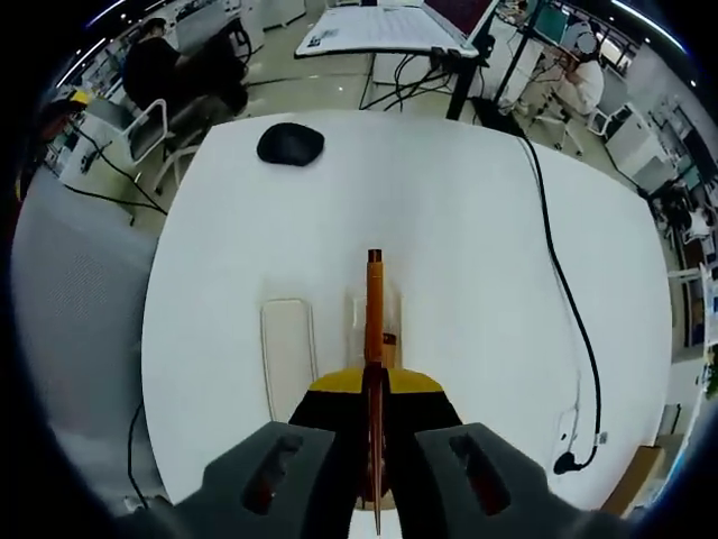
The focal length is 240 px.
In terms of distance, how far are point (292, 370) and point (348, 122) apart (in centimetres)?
33.4

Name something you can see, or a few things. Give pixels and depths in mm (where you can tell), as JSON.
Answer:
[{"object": "black mouse", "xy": [288, 144], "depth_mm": 268}, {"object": "black cable", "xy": [568, 291]}, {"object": "thin brown chopstick", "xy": [373, 309], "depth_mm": 126}, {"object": "brown utensil", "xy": [387, 341]}, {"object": "white table", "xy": [471, 191], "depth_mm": 276}]

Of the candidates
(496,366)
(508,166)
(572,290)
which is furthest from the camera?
(508,166)

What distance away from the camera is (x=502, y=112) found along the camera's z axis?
1318mm

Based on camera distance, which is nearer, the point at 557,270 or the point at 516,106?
the point at 557,270

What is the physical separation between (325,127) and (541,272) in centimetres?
35.9

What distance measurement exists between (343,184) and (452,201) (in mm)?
133

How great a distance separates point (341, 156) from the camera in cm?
28.8

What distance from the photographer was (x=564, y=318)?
0.224 metres

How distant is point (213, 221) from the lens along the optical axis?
0.838 ft

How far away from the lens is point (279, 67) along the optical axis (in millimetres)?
1675

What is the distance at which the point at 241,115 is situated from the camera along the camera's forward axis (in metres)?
1.389

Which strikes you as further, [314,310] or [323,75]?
[323,75]

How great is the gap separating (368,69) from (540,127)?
5.369 feet

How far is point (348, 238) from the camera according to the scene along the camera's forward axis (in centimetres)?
25.0

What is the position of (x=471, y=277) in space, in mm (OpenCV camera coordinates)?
(109, 16, 239)

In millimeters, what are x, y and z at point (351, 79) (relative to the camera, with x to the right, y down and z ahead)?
(-159, -1531, 1546)

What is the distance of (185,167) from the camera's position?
1190mm
